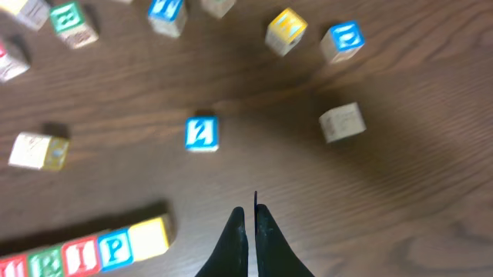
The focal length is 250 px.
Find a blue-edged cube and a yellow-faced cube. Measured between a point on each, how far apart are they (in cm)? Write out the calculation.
Blue-edged cube: at (202, 125), depth ≈ 24.5 cm
Yellow-faced cube: at (288, 25), depth ≈ 26.7 cm
Difference in the image plane ≈ 13.9 cm
Depth difference = 26.7 - 24.5 = 2.2 cm
Total distance = sqrt(difference in the image plane^2 + depth difference^2) = sqrt(13.9^2 + 2.2^2) = 14.1 cm
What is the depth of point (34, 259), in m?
0.22
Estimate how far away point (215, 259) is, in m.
0.06
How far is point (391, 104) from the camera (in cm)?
29.1
